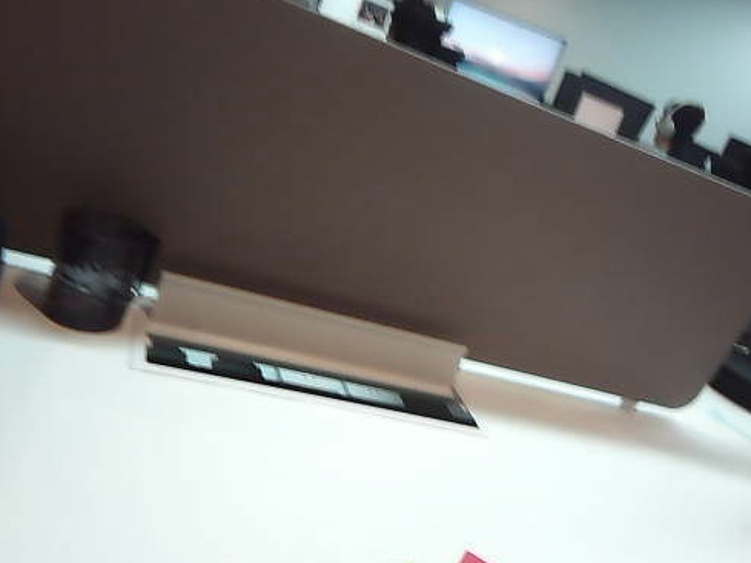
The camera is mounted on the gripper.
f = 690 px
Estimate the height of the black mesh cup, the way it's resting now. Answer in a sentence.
It's 96 mm tall.
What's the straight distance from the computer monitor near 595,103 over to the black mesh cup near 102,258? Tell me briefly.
Close to 4493 mm.
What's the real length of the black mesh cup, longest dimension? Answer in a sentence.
I'd say 116 mm.
